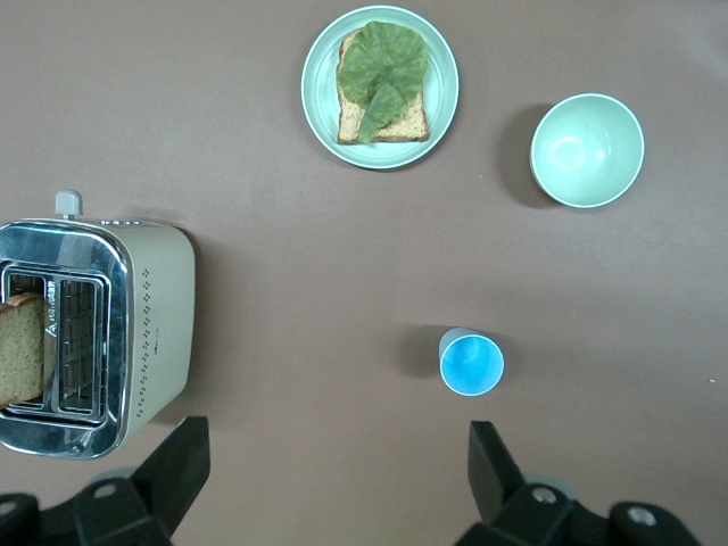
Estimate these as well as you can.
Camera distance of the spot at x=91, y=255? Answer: 17.0 inches.
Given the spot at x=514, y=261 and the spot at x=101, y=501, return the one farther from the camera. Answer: The spot at x=514, y=261.
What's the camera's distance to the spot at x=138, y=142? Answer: 23.5 inches.
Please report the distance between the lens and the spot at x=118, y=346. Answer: 17.5 inches.
